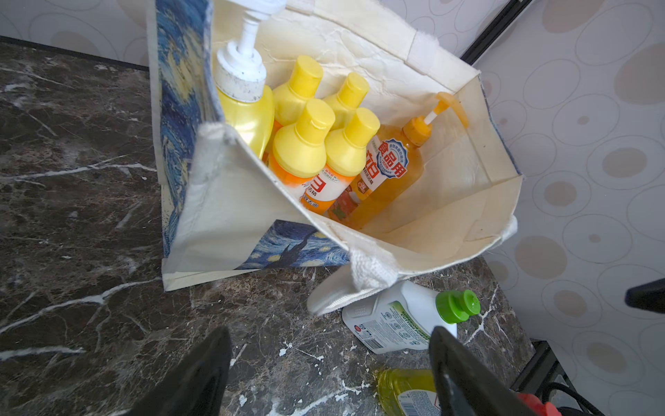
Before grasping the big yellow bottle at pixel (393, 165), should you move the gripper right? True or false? True.
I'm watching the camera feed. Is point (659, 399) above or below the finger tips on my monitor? Below.
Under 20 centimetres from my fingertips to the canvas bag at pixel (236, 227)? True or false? True.
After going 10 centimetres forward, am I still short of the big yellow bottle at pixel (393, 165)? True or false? True.
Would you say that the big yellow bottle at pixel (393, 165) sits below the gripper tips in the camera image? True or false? False.
